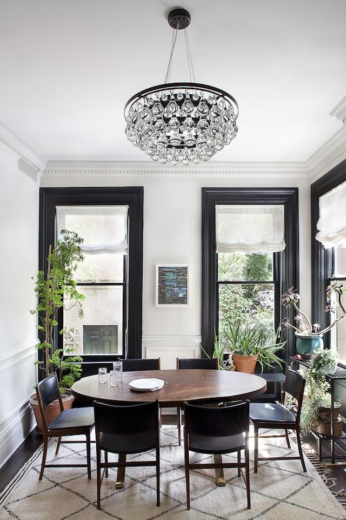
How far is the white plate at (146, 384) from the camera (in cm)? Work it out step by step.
Opposite edges: (128, 385), (164, 385)
Actual span ≈ 28.8 cm
Span in the image = 164 - 128 = 36 px
Focal length ≈ 360 px
Distance from the camera = focal length * actual span / span in the image = 360 * 28.8 / 36 = 288.0 cm
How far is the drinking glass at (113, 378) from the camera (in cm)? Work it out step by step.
Opposite edges: (113, 370), (114, 387)
Actual span ≈ 13.7 cm
Span in the image = sqrt((114 - 113)^2 + (387 - 370)^2) = 17 px
Distance from the camera = focal length * actual span / span in the image = 360 * 13.7 / 17 = 290.1 cm
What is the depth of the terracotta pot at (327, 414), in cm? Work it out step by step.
Opposite edges: (318, 413), (340, 413)
Actual span ≈ 19.7 cm
Span in the image = 340 - 318 = 22 px
Distance from the camera = focal length * actual span / span in the image = 360 * 19.7 / 22 = 322.4 cm
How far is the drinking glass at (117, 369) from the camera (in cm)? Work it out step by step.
Opposite edges: (118, 358), (118, 381)
Actual span ≈ 19.7 cm
Span in the image = 381 - 358 = 23 px
Distance from the camera = focal length * actual span / span in the image = 360 * 19.7 / 23 = 308.3 cm
